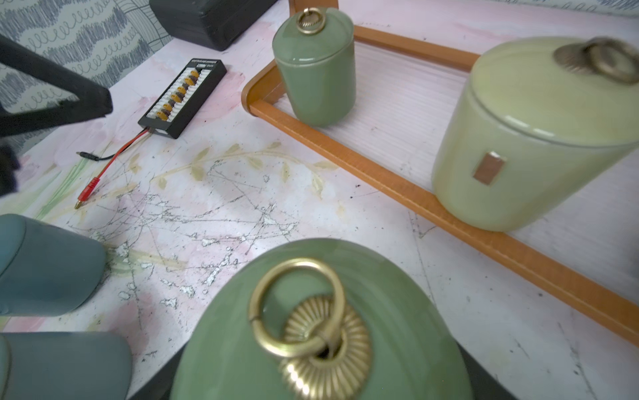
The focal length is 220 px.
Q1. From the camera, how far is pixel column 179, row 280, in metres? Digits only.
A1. 0.223

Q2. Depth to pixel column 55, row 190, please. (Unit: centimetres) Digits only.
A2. 32.9

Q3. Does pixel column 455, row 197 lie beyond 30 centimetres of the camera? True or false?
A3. false

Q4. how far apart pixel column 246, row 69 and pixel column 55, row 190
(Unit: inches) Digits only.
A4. 13.0

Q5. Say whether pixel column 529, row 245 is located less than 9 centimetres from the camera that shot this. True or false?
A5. false

